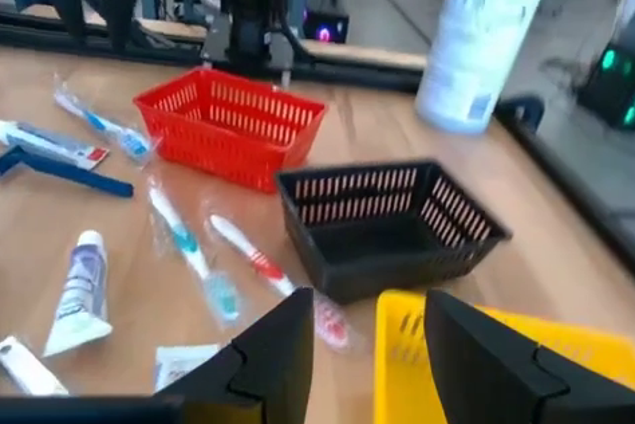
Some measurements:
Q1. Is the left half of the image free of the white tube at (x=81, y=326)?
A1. No.

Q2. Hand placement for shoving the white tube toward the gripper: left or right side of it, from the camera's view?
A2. Left.

